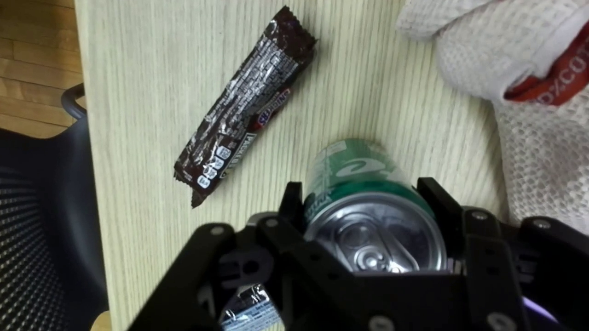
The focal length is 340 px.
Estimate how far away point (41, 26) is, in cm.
97.5
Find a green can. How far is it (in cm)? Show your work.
Pixel: (369, 215)
Opposite edges: (304, 205), (428, 205)
Span in the image = 428 - 304 = 124 px
Actual span ≈ 5.0 cm
Depth = focal length × actual span / span in the image = 340 × 5.0 / 124 = 13.7 cm
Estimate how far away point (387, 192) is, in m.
0.127
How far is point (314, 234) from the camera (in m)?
0.131
